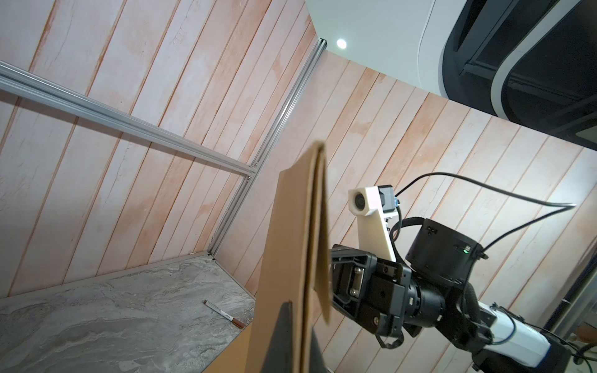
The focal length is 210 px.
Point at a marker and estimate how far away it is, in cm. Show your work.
Position in the image: (208, 303)
Edge pixels: (204, 300), (244, 327)
Span in pixels = sqrt((244 - 204)^2 + (327 - 300)^2) = 48 px
Physical span ≈ 14.0 cm
Distance from the camera = focal length * physical span / span in pixels = 210 * 14.0 / 48 = 61.2 cm
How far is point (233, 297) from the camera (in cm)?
71.2
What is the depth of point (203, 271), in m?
0.741
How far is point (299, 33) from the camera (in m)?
0.753
